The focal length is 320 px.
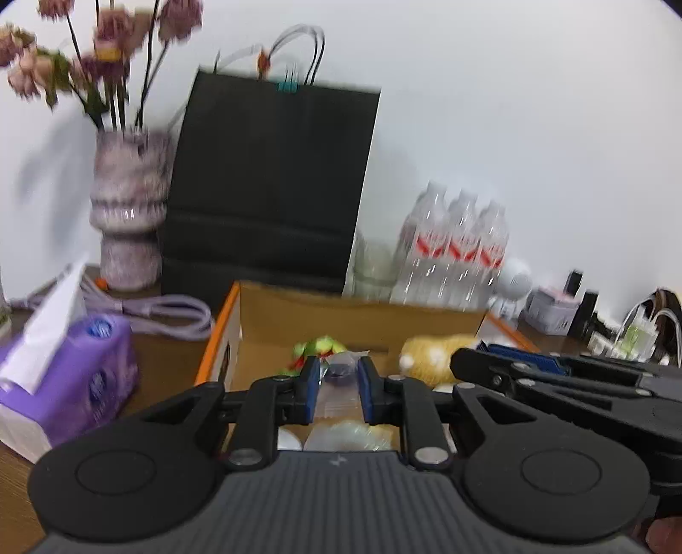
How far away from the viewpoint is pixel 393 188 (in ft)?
1.69

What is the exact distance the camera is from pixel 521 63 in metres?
0.44

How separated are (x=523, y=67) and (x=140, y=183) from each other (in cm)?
70.5

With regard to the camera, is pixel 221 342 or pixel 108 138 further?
pixel 108 138

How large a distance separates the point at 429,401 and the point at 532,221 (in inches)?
24.77

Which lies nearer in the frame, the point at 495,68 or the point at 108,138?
the point at 108,138

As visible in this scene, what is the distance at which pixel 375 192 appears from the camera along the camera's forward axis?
0.52m

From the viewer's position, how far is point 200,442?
0.07 meters

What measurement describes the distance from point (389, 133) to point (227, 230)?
304mm

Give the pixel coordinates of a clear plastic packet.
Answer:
(339,377)

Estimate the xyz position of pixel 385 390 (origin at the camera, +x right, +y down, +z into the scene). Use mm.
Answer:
(15, 35, 101)

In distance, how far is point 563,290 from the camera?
0.64 meters

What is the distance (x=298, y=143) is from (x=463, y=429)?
0.38 meters

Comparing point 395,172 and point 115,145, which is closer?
point 115,145

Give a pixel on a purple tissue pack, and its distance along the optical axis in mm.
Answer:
(73, 375), 147 mm

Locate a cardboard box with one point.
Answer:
(341, 318)

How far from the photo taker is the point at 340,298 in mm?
365

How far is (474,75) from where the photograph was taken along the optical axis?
0.45 metres

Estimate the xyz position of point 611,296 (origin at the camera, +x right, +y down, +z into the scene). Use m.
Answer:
(0.778, 0.031, 0.665)

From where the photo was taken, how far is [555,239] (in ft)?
1.92
